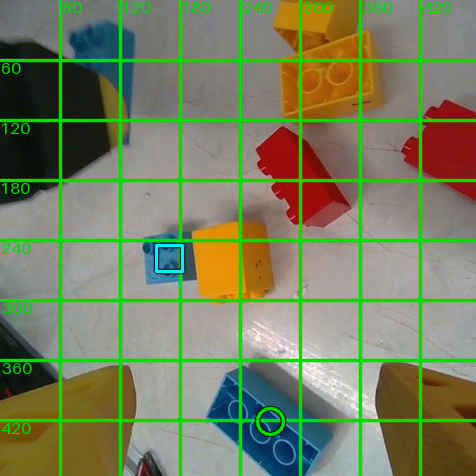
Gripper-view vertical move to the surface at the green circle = Down
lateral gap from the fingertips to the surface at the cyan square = 0.053 meters left
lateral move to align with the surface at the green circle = 0.010 meters right
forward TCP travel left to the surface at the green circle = 0.075 meters
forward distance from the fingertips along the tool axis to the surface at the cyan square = 0.151 meters
